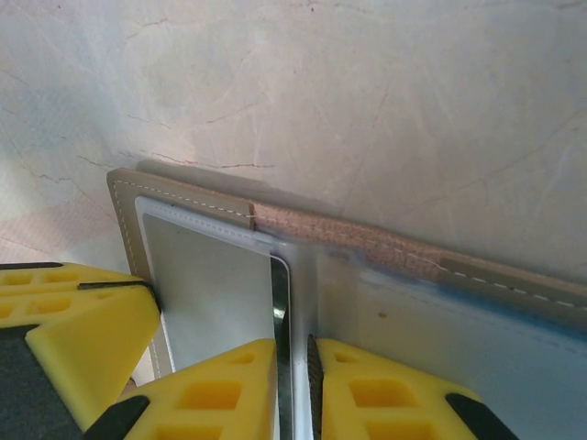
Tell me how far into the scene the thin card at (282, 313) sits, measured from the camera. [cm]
9.1 cm

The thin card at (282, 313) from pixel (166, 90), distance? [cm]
6.5 cm

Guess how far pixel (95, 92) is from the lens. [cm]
11.1 cm

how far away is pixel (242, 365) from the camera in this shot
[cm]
7.4 cm

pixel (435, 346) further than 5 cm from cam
Yes

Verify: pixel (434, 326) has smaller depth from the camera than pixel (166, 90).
Yes

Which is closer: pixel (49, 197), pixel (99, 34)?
Pixel (99, 34)

